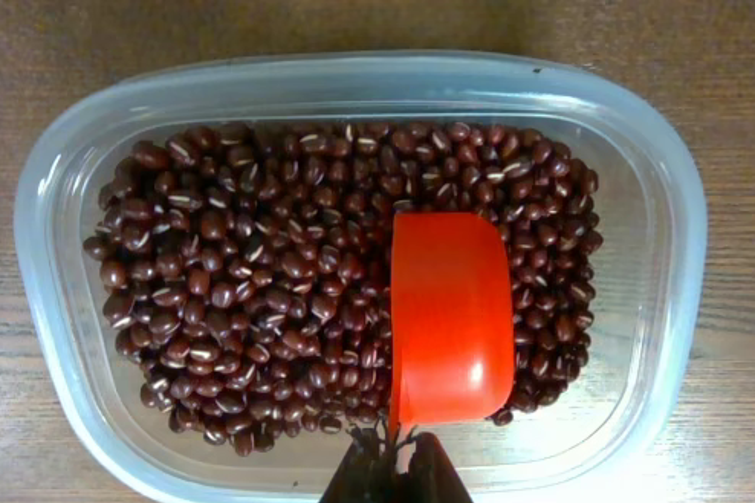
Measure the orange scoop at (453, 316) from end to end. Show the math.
Physical size ~ 5.1 cm
Edges: (452, 421), (454, 215)
Size in pixels = sqrt((454 - 452)**2 + (421 - 215)**2) = 206 px
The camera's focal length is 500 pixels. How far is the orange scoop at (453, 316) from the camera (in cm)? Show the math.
Depth = focal length * physical size / size in pixels = 500 * 5.1 / 206 = 12.4 cm
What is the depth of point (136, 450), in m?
0.138
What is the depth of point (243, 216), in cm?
13.0
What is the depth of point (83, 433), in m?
0.128
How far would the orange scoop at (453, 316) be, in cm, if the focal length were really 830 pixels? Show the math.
Depth = focal length * physical size / size in pixels = 830 * 5.1 / 206 = 20.5 cm
